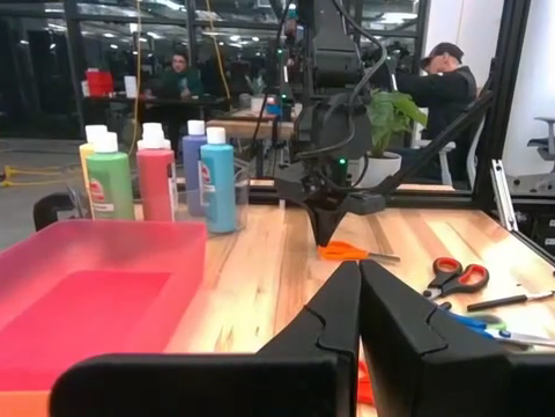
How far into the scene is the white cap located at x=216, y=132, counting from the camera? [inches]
~23 in
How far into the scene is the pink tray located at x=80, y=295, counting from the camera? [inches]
~17 in
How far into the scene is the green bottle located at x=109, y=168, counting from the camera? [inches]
~19 in
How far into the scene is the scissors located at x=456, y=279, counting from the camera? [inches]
~20 in
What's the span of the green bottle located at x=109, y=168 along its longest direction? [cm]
~11 cm
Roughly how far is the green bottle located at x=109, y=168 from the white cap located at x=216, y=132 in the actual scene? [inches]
~7 in
